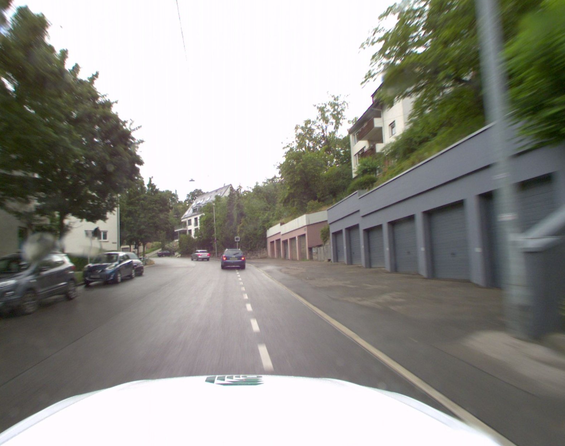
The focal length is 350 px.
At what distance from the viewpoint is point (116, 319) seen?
21.7ft

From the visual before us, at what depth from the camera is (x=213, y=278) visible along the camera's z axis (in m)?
16.0

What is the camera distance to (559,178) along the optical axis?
886 cm

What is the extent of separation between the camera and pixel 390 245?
17096 mm

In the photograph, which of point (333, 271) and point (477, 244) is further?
point (333, 271)

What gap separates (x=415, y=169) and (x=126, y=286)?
12.4 metres

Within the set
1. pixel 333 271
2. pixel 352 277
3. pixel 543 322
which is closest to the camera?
pixel 543 322

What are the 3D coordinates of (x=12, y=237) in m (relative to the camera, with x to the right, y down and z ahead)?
(-14.55, 0.76, 16.71)

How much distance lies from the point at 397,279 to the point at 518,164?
16.9 feet

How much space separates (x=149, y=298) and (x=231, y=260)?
1397 cm

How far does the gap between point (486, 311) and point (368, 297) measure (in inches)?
115

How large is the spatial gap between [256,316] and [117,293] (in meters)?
6.63

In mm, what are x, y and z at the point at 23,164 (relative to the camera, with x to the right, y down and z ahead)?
(-9976, -2255, 12159)

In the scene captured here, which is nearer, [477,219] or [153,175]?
[477,219]

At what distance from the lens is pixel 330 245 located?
26.4 meters

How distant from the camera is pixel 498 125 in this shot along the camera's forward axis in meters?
5.80

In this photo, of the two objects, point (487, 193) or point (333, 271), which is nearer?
point (487, 193)

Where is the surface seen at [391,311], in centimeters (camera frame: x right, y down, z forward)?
(218, 184, 761)

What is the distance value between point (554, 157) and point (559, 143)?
301 millimetres

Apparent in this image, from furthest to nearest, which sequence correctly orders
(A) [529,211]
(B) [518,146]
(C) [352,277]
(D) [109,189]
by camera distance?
(D) [109,189] > (C) [352,277] > (A) [529,211] > (B) [518,146]

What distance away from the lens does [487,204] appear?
11.4 meters

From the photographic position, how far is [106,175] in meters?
15.6

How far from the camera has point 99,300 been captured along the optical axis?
31.9 feet
